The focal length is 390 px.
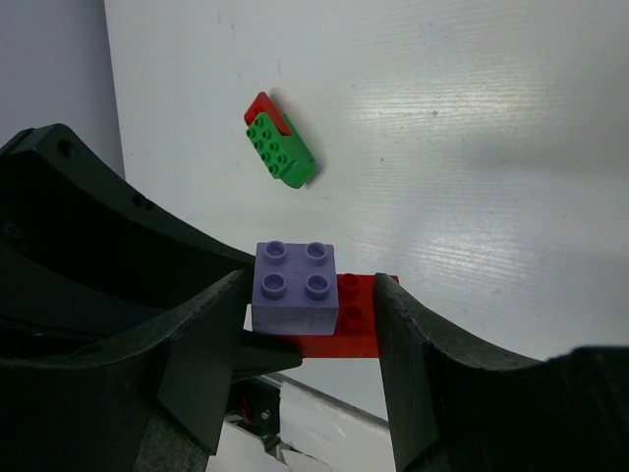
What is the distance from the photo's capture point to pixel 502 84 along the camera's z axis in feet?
0.943

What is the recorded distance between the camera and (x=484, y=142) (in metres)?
0.304

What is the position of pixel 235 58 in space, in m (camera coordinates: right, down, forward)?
(-0.101, -0.204, 0.447)

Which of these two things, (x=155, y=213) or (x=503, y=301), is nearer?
(x=155, y=213)

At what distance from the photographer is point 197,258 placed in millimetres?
161

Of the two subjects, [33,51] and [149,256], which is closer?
[149,256]

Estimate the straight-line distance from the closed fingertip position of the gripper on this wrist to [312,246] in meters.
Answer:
0.016

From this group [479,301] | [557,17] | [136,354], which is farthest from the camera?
[479,301]

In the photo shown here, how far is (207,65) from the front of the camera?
479 millimetres

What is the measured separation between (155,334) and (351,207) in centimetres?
31.7

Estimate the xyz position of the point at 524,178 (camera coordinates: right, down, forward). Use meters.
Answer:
(0.153, -0.042, 0.291)

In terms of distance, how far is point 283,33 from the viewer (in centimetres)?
40.0

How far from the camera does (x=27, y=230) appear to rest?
0.134 meters

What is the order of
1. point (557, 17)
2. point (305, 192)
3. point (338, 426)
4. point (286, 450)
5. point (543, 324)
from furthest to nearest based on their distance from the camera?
point (286, 450), point (338, 426), point (305, 192), point (543, 324), point (557, 17)

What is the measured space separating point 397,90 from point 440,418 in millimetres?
319

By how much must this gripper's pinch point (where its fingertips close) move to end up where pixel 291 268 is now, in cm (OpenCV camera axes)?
(-0.7, -0.5, 0.2)

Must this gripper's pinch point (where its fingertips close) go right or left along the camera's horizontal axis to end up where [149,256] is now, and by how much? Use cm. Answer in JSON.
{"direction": "left", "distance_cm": 6.4}

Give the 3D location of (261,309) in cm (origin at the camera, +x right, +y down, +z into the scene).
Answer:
(-2.2, 2.7, 13.9)

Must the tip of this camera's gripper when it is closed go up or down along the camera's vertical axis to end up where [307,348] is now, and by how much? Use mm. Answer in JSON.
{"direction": "down", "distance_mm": 28}

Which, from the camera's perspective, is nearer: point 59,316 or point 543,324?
point 59,316

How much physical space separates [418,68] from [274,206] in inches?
8.60

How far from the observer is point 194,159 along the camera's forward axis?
53.4 cm

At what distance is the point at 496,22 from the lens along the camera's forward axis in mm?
282

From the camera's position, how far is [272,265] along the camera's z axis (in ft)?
0.496

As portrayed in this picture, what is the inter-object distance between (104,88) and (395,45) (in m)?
0.560

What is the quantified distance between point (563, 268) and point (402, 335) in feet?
0.827

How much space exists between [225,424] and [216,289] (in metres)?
0.596
